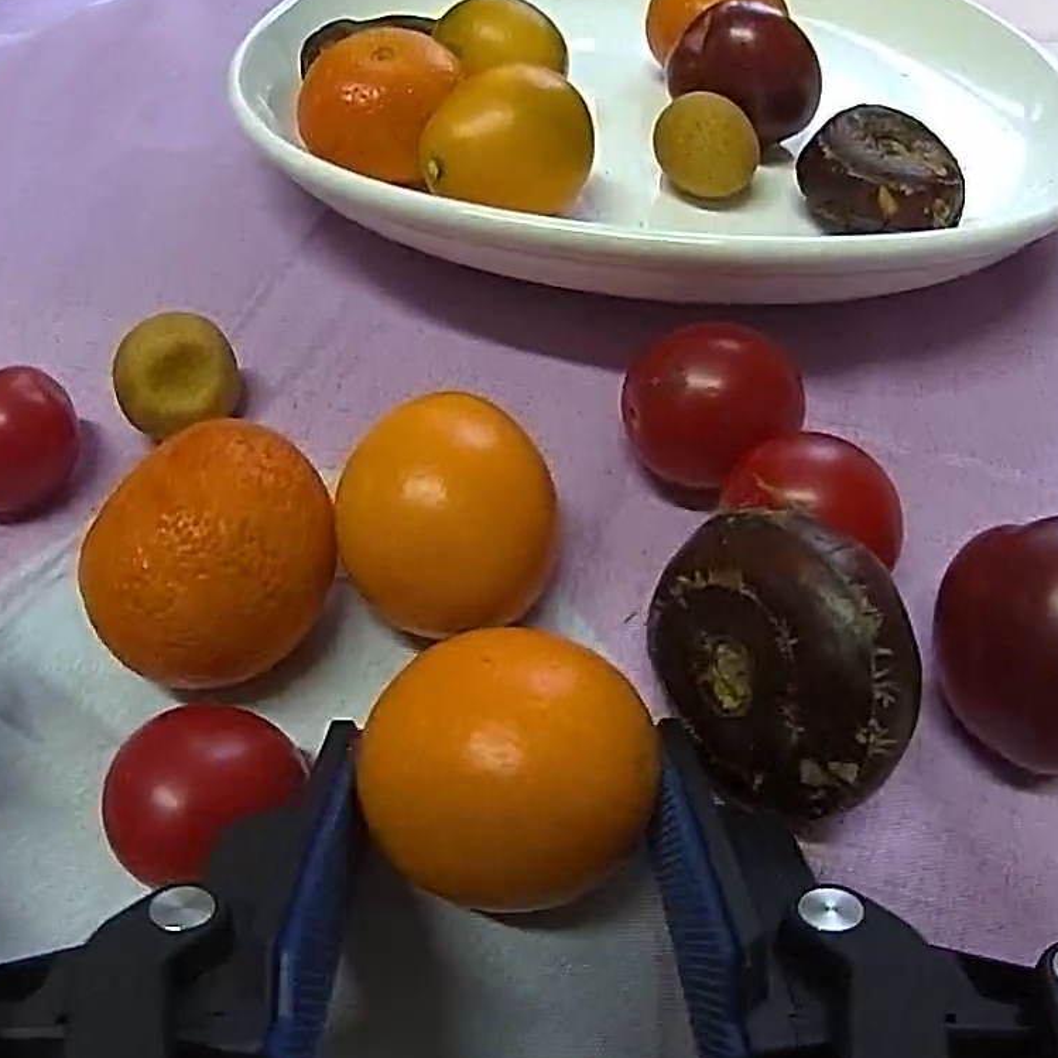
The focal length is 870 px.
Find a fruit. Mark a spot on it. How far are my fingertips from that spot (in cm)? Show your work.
Where the fingertips would meet: pixel (516, 765), depth ≈ 12.9 cm
Fruit: pixel (507, 764), depth ≈ 9.6 cm
Forward = object depth - fingertip depth = 9.6 - 12.9 = -3.3 cm
Right of the fingertips ≈ -0.1 cm
Down from the fingertips ≈ -0.9 cm
Distance = √(forward² + right² + down²) = √((-3.3)² + (-0.1)² + (-0.9)²) = 3.4 cm
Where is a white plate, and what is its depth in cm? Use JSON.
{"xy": [908, 44], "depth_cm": 25.5}
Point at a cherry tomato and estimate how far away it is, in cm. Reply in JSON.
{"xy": [194, 771], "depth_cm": 10.7}
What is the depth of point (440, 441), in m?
0.13
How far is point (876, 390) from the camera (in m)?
0.17
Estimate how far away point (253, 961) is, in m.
0.07
